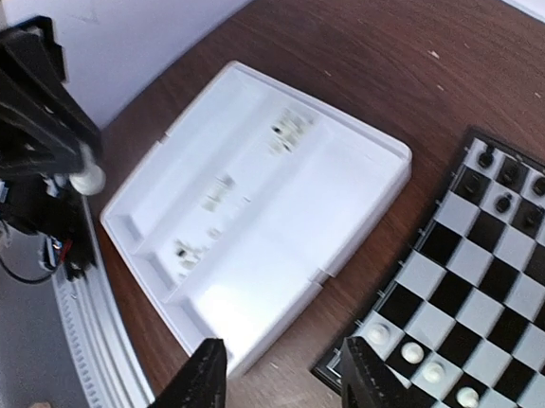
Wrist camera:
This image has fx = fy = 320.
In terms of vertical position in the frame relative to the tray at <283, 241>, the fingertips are further down.
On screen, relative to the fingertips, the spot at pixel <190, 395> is lower.
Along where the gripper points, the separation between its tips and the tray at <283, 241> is 21.0 cm.
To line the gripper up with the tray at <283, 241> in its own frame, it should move 0.3 cm right and 9.8 cm down.
